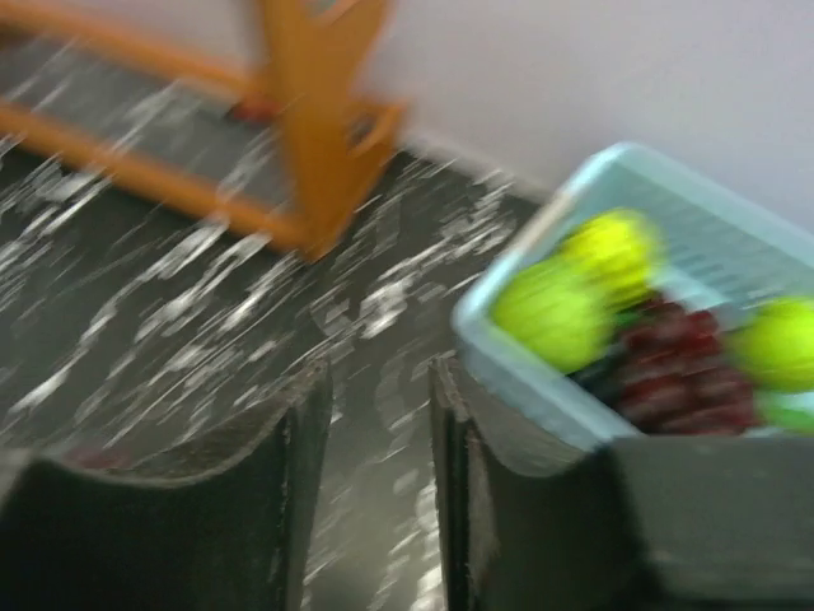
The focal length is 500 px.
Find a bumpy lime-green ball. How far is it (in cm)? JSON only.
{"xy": [552, 311], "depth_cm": 28.5}
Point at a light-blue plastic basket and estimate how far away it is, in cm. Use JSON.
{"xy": [735, 255], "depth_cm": 37.7}
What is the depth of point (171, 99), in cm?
50.7
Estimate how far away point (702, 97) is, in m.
0.35
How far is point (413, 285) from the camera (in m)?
0.41
